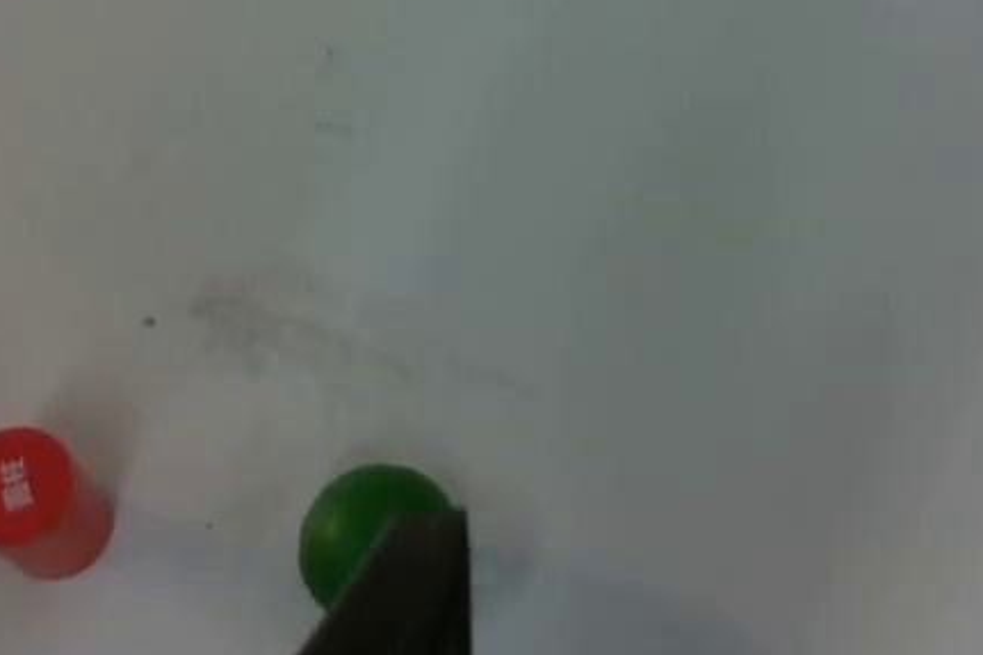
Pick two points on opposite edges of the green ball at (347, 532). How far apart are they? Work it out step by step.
True span ≈ 4.2 cm
Opposite edges: (299, 570), (423, 473)
Apparent span = √((423 − 299)² + (570 − 473)²) = 157 px
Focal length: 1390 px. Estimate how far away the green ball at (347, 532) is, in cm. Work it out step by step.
Distance = focal length × true span ÷ apparent span = 1390 × 4.2 ÷ 157 = 37.2 cm
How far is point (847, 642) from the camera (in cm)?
41.5
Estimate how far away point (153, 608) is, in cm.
39.4
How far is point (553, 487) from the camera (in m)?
0.422
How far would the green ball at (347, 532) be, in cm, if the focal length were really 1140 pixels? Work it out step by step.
Distance = focal length × true span ÷ apparent span = 1140 × 4.2 ÷ 157 = 30.5 cm
